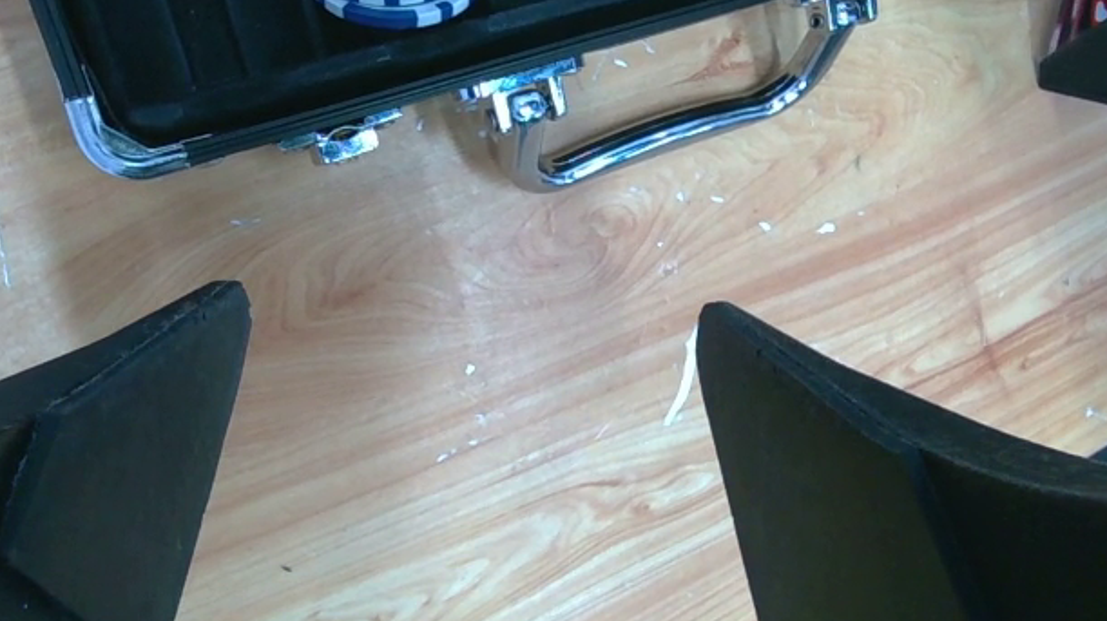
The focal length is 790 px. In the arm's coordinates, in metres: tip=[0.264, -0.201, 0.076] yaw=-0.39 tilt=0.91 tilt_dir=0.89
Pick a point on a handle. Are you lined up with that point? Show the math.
Handle: at (526, 96)
Going straight down, the gripper lands at: (387, 278)
Offset right in the image: about 0.025 m
Offset up in the image: about 0.047 m
Image right, in the arm's axes = (cos(yaw), sin(yaw)) = (cos(-0.39), sin(-0.39)) = (0.925, -0.380)
Image up, in the arm's axes = (-sin(yaw), cos(yaw)) = (0.380, 0.925)
Move = offset right * image right + offset up * image up = 0.025 * (0.925, -0.380) + 0.047 * (0.380, 0.925) = (0.041, 0.034) m
New position = tip + move = (0.264, -0.201) + (0.041, 0.034) = (0.305, -0.167) m
Length of the move = sqrt(0.041^2 + 0.034^2) = 0.053 m
Lined up (within 0.02 m)? 0.053 >= 0.02, so no
